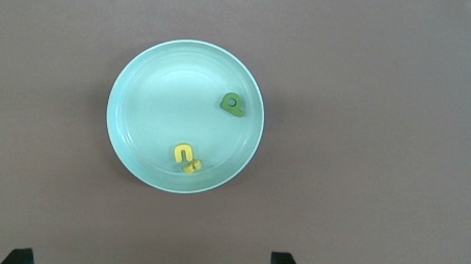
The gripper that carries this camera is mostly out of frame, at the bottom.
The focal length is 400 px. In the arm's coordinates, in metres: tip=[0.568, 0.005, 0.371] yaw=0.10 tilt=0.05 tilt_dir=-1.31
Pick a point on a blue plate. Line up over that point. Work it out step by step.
Blue plate: pixel (166, 96)
Going straight down, the gripper lands at: (168, 114)
Error right in the picture ≈ -0.002 m
Error up in the picture ≈ 0.023 m
Picture right, in the arm's axes = (cos(yaw), sin(yaw)) = (cos(0.10), sin(0.10)) = (0.995, 0.100)
Picture up, in the arm's axes = (-sin(yaw), cos(yaw)) = (-0.100, 0.995)
Move = error right × picture right + error up × picture up = -0.002 × (0.995, 0.100) + 0.023 × (-0.100, 0.995) = (-0.004, 0.023) m
New position = tip + move = (0.568, 0.005) + (-0.004, 0.023) = (0.564, 0.028) m
Distance to move = √((-0.004)² + 0.023²) = 0.023 m
Lined up already (within 0.02 m)? 0.023 ≥ 0.02, so no
